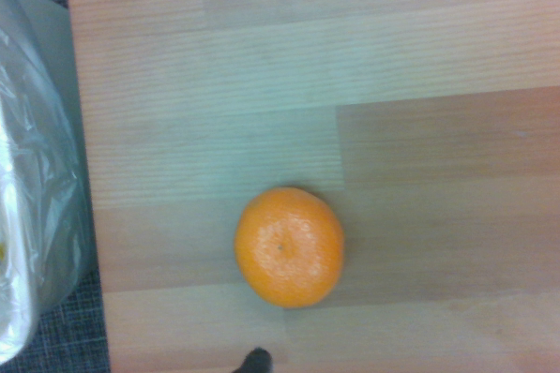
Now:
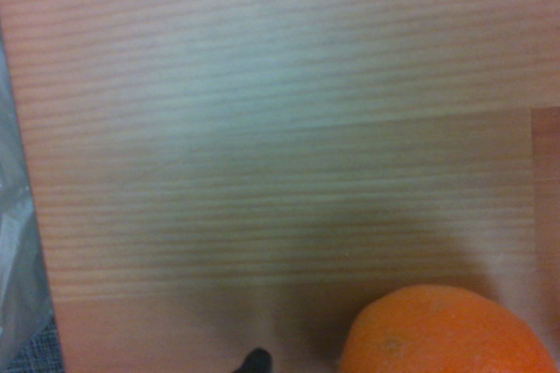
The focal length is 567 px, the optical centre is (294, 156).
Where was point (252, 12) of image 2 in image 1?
[200, 58]
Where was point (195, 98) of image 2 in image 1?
[171, 101]
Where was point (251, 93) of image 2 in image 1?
[199, 98]
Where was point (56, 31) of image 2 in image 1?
[103, 67]
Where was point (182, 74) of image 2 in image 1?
[165, 89]
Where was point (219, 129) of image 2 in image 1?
[182, 116]
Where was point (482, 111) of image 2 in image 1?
[310, 106]
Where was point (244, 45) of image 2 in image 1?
[195, 74]
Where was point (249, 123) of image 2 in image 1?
[198, 113]
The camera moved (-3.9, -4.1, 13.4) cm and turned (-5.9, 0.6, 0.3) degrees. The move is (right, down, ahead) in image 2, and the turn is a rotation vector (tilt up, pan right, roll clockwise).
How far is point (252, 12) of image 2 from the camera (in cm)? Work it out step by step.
Match in image 1: (200, 58)
Lens distortion: small
Without the rotation = (200, 58) rotated by (5.9, -0.6, -0.3) degrees = (191, -3)
Parallax in x = 191 - 252 = -61 px
Pixels from centre = 191 - 294 = -103 px
Depth = (focal length · move right - pixels from centre · move ahead) / parallax = (567 · (-3.9) - (-103) · 13.4) / (-61) = (-2211.3 - (-1380.2)) / (-61) = -831.1 / (-61) = 13.6 cm
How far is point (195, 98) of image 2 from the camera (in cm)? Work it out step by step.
Match in image 1: (171, 101)
Lens distortion: small
Without the rotation = (171, 101) rotated by (5.9, -0.6, -0.3) degrees = (162, 42)
Parallax in y = 42 - 98 = -56 px
Pixels from centre = 42 - 156 = -114 px
Depth = (focal length · move down - pixels from centre · move ahead) / parallax = (567 · (-4.1) - (-114) · 13.4) / (-56) = (-2324.7 - (-1527.6)) / (-56) = -797.1 / (-56) = 14.2 cm
